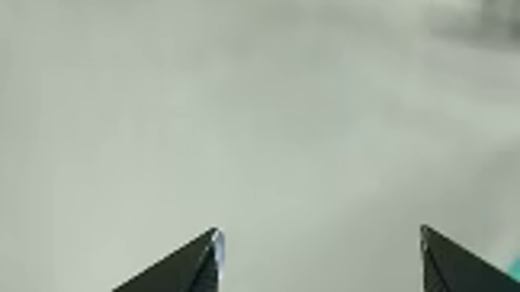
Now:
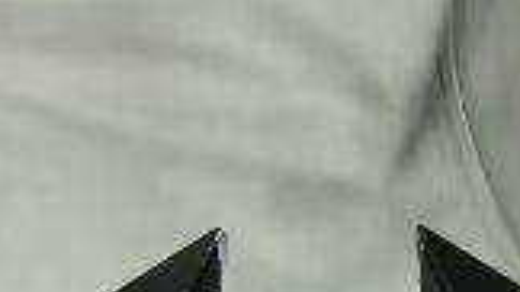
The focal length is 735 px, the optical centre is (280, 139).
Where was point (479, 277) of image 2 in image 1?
on the gripper
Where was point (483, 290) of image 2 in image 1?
on the gripper
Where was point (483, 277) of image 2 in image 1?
on the gripper
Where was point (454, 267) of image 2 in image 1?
on the gripper
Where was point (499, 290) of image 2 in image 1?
on the gripper
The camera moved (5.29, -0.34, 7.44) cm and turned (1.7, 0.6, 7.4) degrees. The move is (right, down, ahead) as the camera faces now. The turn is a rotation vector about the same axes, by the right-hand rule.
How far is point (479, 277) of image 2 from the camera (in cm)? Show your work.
Match in image 1: it moves with the camera, so can't triangulate
Depth ≈ 13.9 cm
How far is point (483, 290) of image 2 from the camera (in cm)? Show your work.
Match in image 1: it moves with the camera, so can't triangulate
Depth ≈ 13.3 cm
